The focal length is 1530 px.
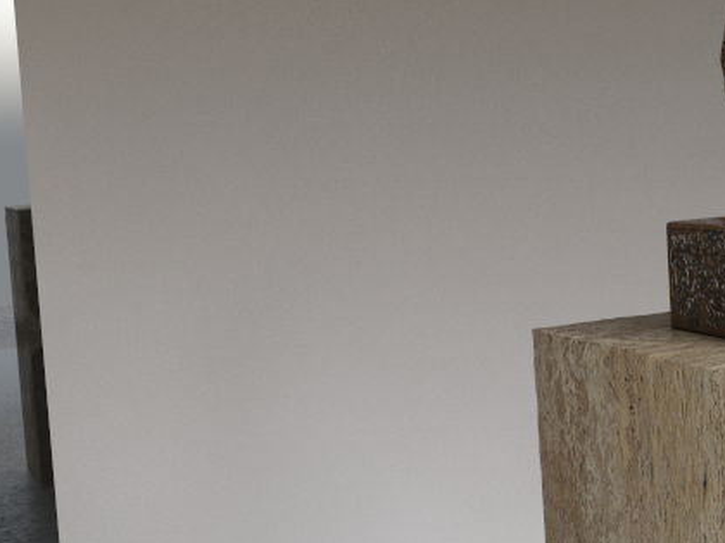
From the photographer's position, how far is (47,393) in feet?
8.05

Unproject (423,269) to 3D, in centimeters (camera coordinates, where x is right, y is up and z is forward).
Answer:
(11, 0, 264)

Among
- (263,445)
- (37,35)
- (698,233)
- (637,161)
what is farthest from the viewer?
(637,161)

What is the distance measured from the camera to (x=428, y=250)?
264cm

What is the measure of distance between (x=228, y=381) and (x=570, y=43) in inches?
33.1

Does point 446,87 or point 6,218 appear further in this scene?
point 446,87

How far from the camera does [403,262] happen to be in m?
2.63

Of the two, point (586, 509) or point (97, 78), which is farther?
point (97, 78)

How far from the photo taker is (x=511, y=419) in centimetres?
271

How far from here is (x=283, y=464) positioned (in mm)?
2581

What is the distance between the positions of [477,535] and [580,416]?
174 centimetres

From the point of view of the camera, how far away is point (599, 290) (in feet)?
9.02

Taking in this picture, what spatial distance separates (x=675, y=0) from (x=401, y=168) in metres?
0.62

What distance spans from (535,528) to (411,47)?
88cm

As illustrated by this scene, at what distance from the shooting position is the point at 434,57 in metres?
2.62

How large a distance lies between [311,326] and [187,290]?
0.22 metres

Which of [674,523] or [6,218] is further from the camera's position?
[6,218]

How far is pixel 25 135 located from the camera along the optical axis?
242 centimetres

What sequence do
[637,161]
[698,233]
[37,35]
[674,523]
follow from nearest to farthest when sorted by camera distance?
1. [674,523]
2. [698,233]
3. [37,35]
4. [637,161]

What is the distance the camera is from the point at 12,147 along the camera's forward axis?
7.92 ft

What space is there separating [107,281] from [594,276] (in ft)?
2.81

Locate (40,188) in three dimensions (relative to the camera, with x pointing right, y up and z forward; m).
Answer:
(-0.49, 0.13, 2.43)

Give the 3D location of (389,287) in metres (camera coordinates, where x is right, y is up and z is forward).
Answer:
(0.05, -0.03, 2.62)
